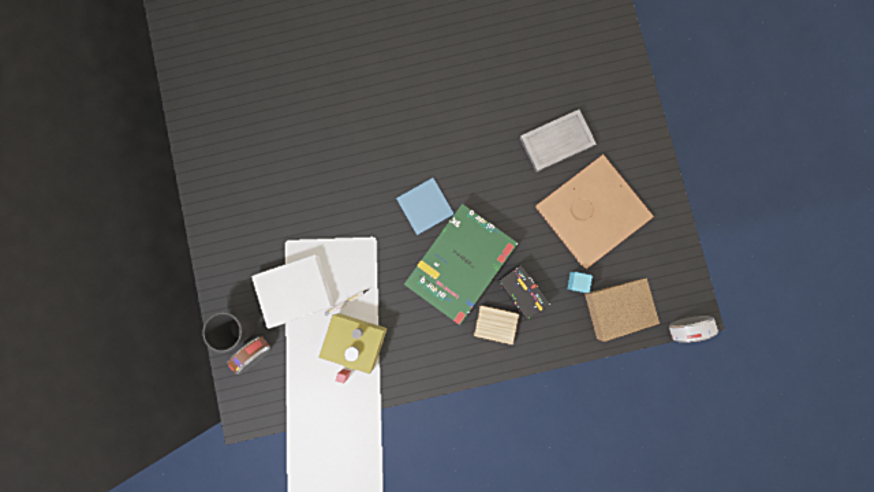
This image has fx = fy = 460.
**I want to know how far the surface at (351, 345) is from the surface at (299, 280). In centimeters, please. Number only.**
18.0

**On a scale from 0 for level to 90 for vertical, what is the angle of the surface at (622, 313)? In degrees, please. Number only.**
18

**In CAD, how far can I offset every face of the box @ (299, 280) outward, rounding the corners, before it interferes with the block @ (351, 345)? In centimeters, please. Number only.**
1.8

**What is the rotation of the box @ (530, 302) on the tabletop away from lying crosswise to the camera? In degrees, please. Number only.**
54

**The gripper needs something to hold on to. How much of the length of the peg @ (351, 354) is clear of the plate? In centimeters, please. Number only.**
2.2

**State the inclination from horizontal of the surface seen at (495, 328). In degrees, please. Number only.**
0

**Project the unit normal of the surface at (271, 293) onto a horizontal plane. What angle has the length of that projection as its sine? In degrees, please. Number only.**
0

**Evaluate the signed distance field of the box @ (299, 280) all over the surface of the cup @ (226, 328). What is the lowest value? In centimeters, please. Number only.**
3.5

